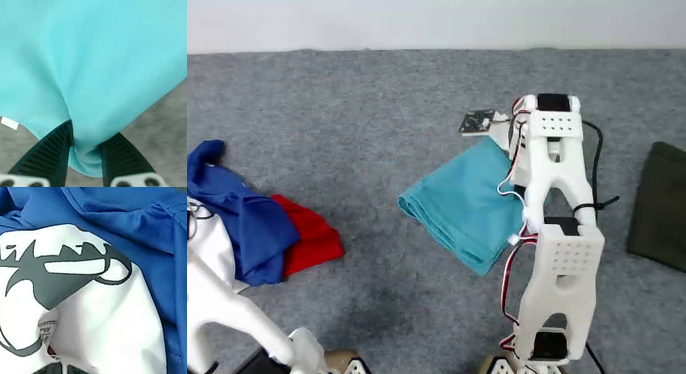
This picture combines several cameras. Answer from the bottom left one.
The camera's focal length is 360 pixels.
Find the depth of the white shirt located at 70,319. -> 22.3 centimetres from the camera.
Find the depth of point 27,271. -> 19.3 centimetres from the camera.
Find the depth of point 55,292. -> 18.0 centimetres from the camera.
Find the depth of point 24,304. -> 18.3 centimetres from the camera.
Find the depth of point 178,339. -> 23.2 centimetres from the camera.
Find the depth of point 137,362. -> 22.0 centimetres from the camera.
